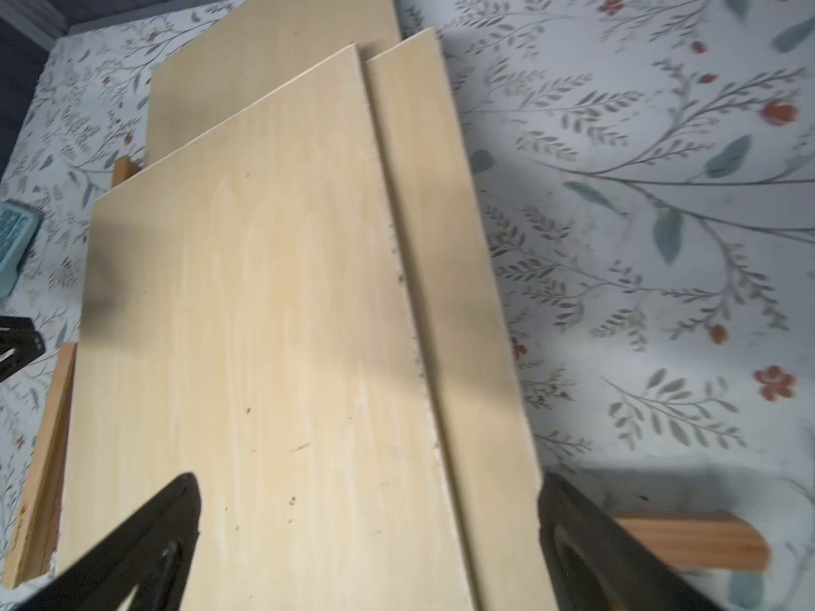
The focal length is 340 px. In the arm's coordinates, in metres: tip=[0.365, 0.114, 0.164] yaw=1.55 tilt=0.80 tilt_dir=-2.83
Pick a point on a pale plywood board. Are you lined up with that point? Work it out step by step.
Pale plywood board: at (427, 170)
Spot straight below the gripper: (431, 455)
Error right in the picture: about 0.005 m
Error up in the picture: about 0.154 m
Picture right, in the arm's axes = (cos(yaw), sin(yaw)) = (cos(1.55), sin(1.55)) = (0.021, 1.000)
Picture up, in the arm's axes = (-sin(yaw), cos(yaw)) = (-1.000, 0.021)
Move = error right * picture right + error up * picture up = 0.005 * (0.021, 1.000) + 0.154 * (-1.000, 0.021) = (-0.154, 0.008) m
Target = tip + move = (0.365, 0.114) + (-0.154, 0.008) = (0.211, 0.122) m
Length of the move = sqrt((-0.154)^2 + 0.008^2) = 0.154 m
Lined up (within 0.02 m)? 0.154 >= 0.02, so no
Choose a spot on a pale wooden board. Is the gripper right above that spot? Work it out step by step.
Pale wooden board: at (250, 378)
Spot straight below the gripper: (431, 455)
Error right in the picture: about -0.121 m
Error up in the picture: about 0.038 m
Picture right, in the arm's axes = (cos(yaw), sin(yaw)) = (cos(1.55), sin(1.55)) = (0.021, 1.000)
Picture up, in the arm's axes = (-sin(yaw), cos(yaw)) = (-1.000, 0.021)
Move = error right * picture right + error up * picture up = -0.121 * (0.021, 1.000) + 0.038 * (-1.000, 0.021) = (-0.041, -0.120) m
Target = tip + move = (0.365, 0.114) + (-0.041, -0.120) = (0.324, -0.006) m
Length of the move = sqrt((-0.041)^2 + (-0.120)^2) = 0.127 m
Lined up (within 0.02 m)? 0.127 >= 0.02, so no
